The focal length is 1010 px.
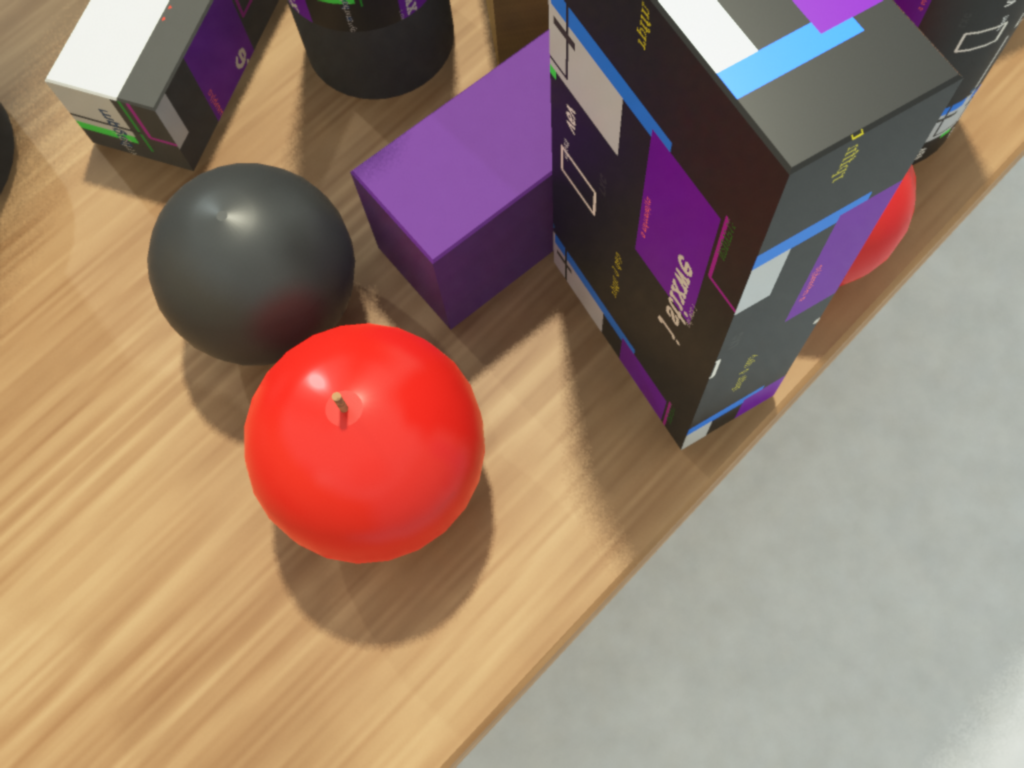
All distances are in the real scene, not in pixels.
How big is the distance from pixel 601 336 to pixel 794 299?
0.371ft

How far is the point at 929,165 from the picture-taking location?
0.375 meters

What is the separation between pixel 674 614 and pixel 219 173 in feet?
3.251

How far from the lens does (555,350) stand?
1.174 ft

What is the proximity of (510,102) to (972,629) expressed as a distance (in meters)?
1.077

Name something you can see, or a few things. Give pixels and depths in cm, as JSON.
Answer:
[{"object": "ball", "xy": [250, 263], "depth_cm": 30.5}]

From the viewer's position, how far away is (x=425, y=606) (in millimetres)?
330

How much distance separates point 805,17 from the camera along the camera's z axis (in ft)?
0.616

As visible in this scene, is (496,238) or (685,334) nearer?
(685,334)

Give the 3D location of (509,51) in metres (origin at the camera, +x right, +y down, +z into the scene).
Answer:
(-0.001, -0.124, 0.379)

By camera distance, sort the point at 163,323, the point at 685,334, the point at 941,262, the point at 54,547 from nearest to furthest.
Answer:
the point at 685,334 < the point at 54,547 < the point at 163,323 < the point at 941,262

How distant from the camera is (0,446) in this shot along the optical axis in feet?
1.167

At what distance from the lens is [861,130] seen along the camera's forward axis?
0.588 feet

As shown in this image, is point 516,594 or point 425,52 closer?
point 516,594

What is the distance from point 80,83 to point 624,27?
0.760ft

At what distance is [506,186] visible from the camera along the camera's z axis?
31.9 centimetres

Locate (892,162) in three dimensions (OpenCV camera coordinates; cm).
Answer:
(7.6, -4.4, 20.2)

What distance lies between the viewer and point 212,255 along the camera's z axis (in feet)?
0.998
